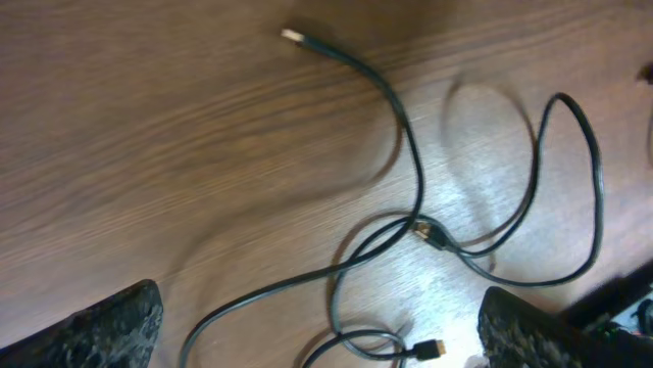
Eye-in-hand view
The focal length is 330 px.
Query: What depth does the camera see the spot at pixel column 567, row 150 at? Reply in plain English.
Result: The depth at the spot at pixel column 567, row 150 is 340 mm.
Query: The spot at pixel column 318, row 325 from the spot at pixel column 621, row 154, distance? Reply in plain English.
Result: Measured in 3D, the distance from the spot at pixel column 318, row 325 to the spot at pixel column 621, row 154 is 383 mm.
Query: Can you tell if the spot at pixel column 459, row 17 is closer to the camera than the spot at pixel column 621, row 154?
Result: yes
Query: Pick the nearer of the spot at pixel column 170, row 140 and the spot at pixel column 318, row 325. Reply in plain English.
Result: Measured from the camera, the closer of the spot at pixel column 170, row 140 and the spot at pixel column 318, row 325 is the spot at pixel column 170, row 140.
Query: I want to know how far the spot at pixel column 613, row 52 is from the camera. Reply in plain English.
Result: Relative to the camera, the spot at pixel column 613, row 52 sits at a depth of 335 mm.
Query: Let me know the depth of the spot at pixel column 290, row 292. Reply in plain English.
Result: In camera coordinates, the spot at pixel column 290, row 292 has a depth of 266 mm.
